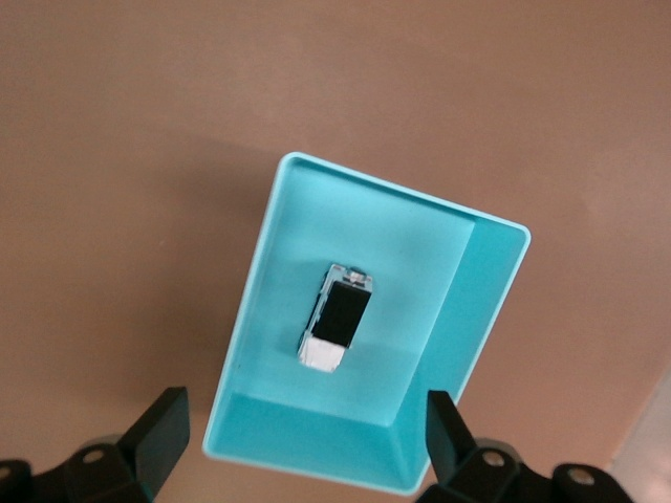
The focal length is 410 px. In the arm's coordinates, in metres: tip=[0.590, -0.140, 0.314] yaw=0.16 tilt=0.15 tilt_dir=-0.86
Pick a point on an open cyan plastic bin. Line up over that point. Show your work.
Open cyan plastic bin: pixel (261, 261)
Going straight down, the gripper lands at: (303, 239)
Error right in the picture ≈ -0.043 m
Error up in the picture ≈ -0.007 m
Picture right, in the arm's axes = (cos(yaw), sin(yaw)) = (cos(0.16), sin(0.16)) = (0.987, 0.159)
Picture up, in the arm's axes = (-sin(yaw), cos(yaw)) = (-0.159, 0.987)
Move = error right × picture right + error up × picture up = -0.043 × (0.987, 0.159) + (-0.007) × (-0.159, 0.987) = (-0.041, -0.014) m
New position = tip + move = (0.590, -0.140) + (-0.041, -0.014) = (0.549, -0.154) m
Distance to move = √((-0.041)² + (-0.014)²) = 0.043 m
Lined up before moving (within 0.02 m)? 0.043 ≥ 0.02, so no
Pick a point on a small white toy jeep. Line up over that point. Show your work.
Small white toy jeep: pixel (339, 319)
Going straight down, the gripper lands at: (303, 239)
Error right in the picture ≈ 0.035 m
Error up in the picture ≈ -0.079 m
Picture right, in the arm's axes = (cos(yaw), sin(yaw)) = (cos(0.16), sin(0.16)) = (0.987, 0.159)
Picture up, in the arm's axes = (-sin(yaw), cos(yaw)) = (-0.159, 0.987)
Move = error right × picture right + error up × picture up = 0.035 × (0.987, 0.159) + (-0.079) × (-0.159, 0.987) = (0.047, -0.072) m
New position = tip + move = (0.590, -0.140) + (0.047, -0.072) = (0.637, -0.212) m
Distance to move = √(0.047² + (-0.072)²) = 0.086 m
Lined up before moving (within 0.02 m)? 0.086 ≥ 0.02, so no
